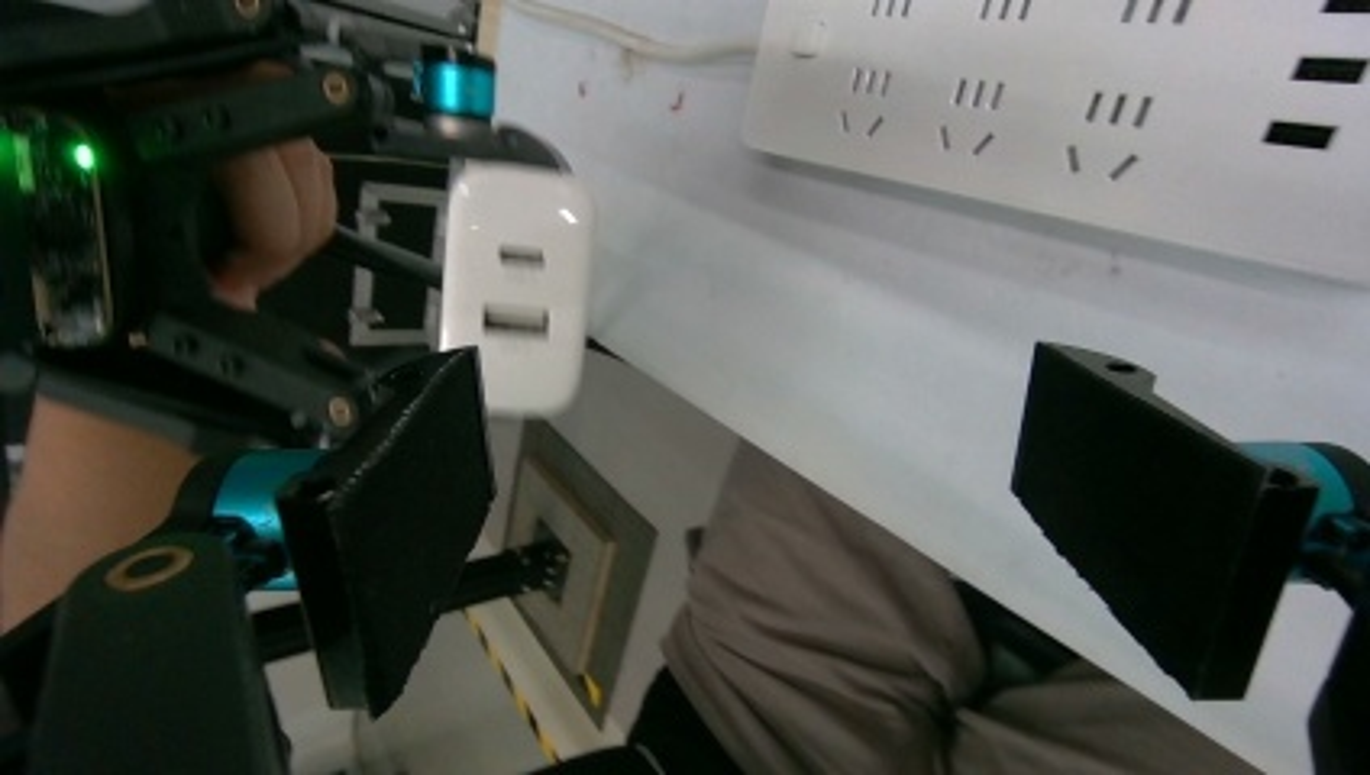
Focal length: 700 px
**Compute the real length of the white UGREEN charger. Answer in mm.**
Around 54 millimeters, longest side.

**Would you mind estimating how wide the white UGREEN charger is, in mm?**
The white UGREEN charger: about 28 millimeters.

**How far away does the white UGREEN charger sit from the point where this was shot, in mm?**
It's 136 millimeters away.

